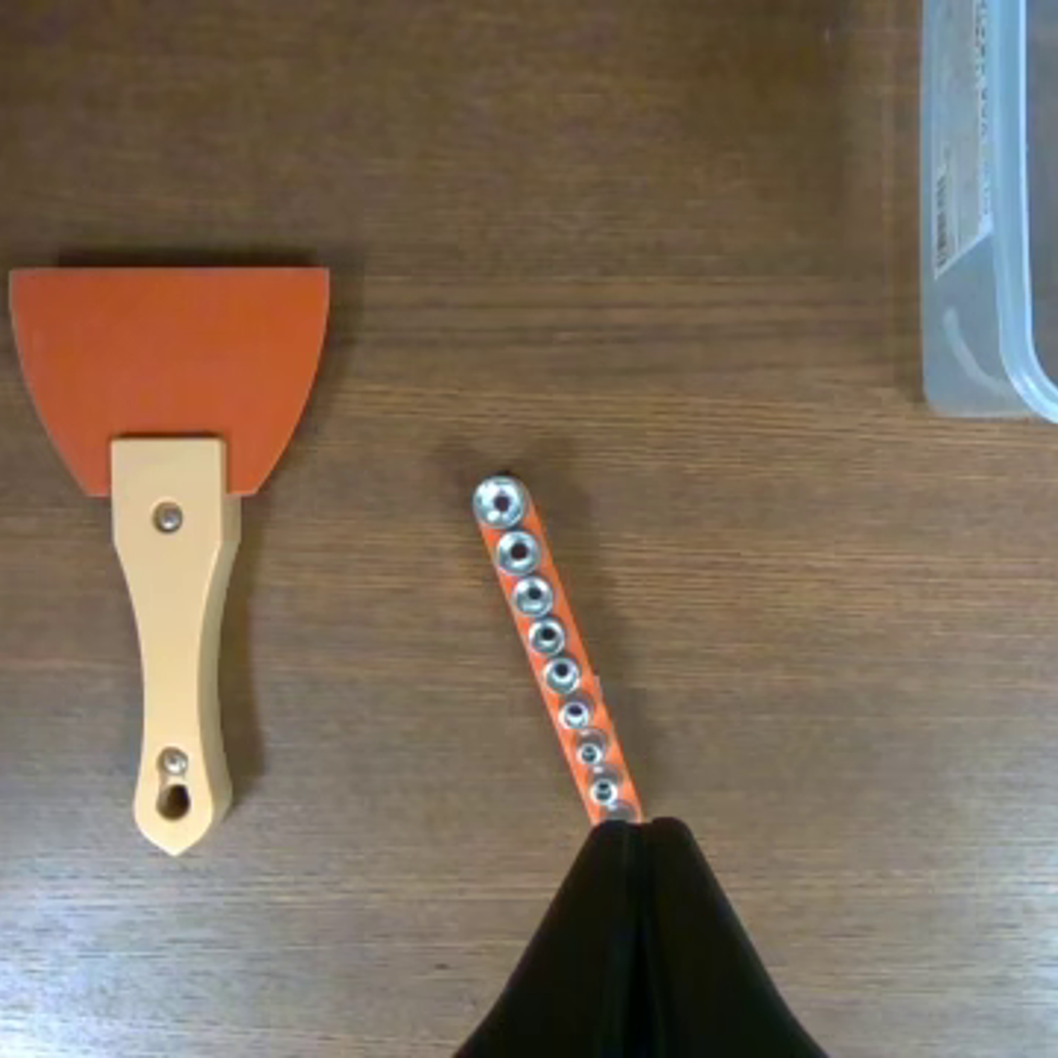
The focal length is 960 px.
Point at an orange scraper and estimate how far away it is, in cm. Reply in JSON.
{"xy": [166, 351], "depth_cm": 29.4}
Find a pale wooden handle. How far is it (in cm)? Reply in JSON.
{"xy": [171, 504], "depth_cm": 29.3}
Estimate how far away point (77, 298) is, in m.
0.29
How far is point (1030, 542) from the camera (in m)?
0.32
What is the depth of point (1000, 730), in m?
0.32
